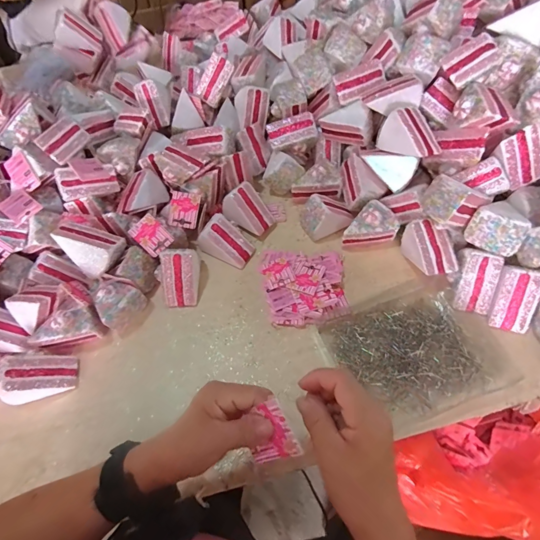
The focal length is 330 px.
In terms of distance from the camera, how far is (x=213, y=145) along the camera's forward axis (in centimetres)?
60.3

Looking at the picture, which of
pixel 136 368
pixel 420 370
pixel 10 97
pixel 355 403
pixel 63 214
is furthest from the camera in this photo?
pixel 10 97

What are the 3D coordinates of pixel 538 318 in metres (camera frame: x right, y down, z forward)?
(0.381, 0.069, 0.476)

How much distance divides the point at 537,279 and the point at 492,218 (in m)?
0.105

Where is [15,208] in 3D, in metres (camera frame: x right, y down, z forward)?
(-0.422, -0.102, 0.551)

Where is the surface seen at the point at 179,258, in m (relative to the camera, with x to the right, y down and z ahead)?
(-0.144, -0.018, 0.528)

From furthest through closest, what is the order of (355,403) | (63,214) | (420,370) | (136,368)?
1. (63,214)
2. (136,368)
3. (420,370)
4. (355,403)

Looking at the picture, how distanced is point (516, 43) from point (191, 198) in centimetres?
56.6

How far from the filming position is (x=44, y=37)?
3.447ft

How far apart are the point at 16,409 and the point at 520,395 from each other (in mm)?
711

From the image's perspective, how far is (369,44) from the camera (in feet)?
2.043

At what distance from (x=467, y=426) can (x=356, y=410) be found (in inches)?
17.94

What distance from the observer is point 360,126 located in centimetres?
57.8

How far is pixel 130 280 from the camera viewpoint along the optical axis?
0.528 m

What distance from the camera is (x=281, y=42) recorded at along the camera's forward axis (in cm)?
69.5

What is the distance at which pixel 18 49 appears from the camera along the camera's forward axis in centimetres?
102.0

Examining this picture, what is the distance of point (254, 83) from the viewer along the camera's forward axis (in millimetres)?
679

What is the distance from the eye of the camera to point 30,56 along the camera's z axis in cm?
106.3

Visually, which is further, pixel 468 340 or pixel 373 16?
pixel 373 16

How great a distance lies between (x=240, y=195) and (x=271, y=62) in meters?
0.385

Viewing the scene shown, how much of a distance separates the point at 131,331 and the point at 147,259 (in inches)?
4.74

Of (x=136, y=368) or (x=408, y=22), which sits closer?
(x=136, y=368)

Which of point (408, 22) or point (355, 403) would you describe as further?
point (408, 22)
